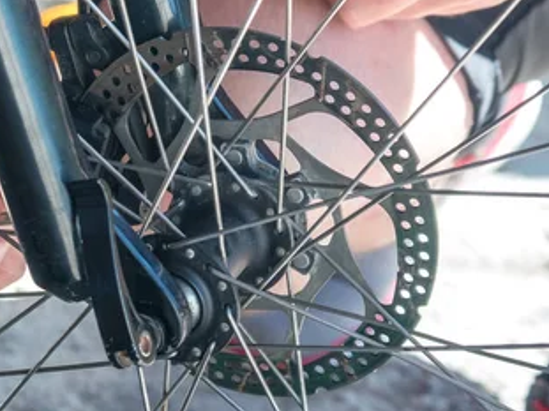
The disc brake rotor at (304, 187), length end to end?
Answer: 15.5cm
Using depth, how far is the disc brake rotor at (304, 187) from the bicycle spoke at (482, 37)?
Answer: 9.4cm
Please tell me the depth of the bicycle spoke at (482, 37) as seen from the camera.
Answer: 74.6cm
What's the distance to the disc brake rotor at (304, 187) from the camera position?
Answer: 74.3cm
